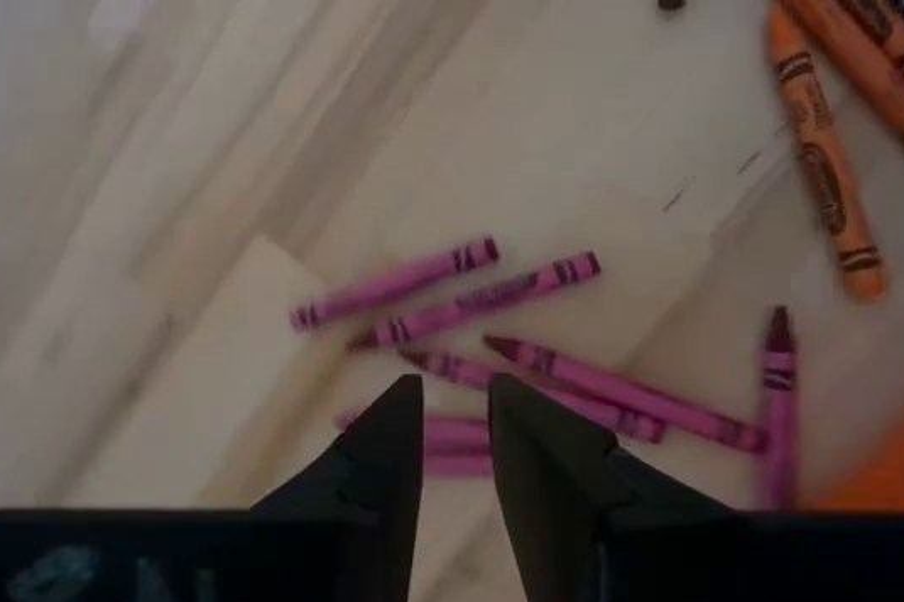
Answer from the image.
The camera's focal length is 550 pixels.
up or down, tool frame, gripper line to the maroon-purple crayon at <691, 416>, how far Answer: 3.6 cm down
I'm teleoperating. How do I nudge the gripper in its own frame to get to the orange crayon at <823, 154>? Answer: 11.2 cm right / 4.3 cm up / 7.3 cm forward
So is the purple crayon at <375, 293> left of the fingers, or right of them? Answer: left
